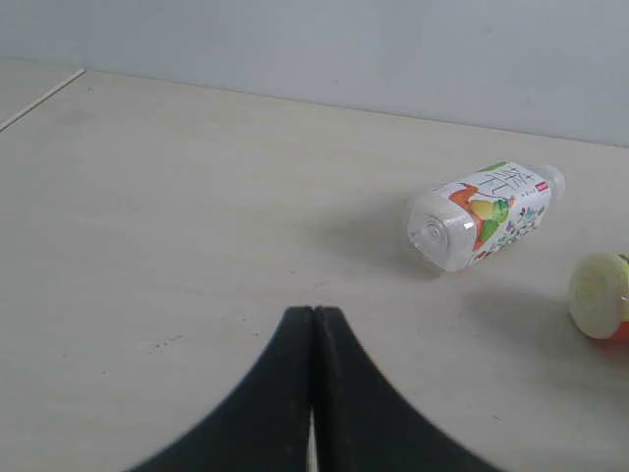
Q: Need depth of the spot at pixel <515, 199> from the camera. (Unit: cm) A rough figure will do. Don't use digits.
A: forty centimetres
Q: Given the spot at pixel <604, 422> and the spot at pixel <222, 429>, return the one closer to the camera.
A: the spot at pixel <222, 429>
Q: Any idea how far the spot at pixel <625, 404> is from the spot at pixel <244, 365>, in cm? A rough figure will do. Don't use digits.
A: twenty-five centimetres
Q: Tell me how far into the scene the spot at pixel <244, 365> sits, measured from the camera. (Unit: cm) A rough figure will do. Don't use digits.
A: thirty-two centimetres
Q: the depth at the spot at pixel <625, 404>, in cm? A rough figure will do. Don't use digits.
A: thirty-two centimetres
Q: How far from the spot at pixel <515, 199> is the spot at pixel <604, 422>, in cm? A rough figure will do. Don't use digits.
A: seventeen centimetres
